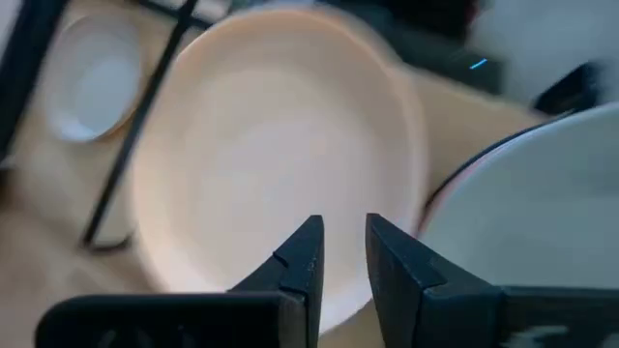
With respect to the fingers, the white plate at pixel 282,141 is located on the left.
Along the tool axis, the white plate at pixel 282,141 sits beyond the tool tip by 10.5 centimeters.
